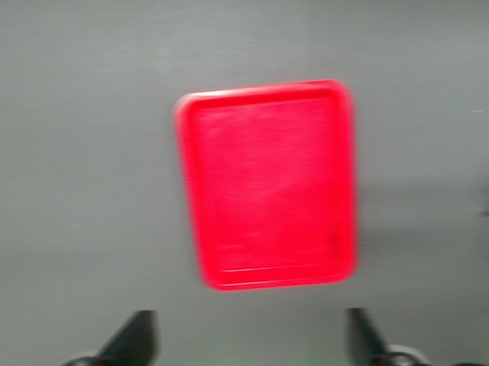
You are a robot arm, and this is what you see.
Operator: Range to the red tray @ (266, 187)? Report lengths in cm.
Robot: roughly 54.9 centimeters
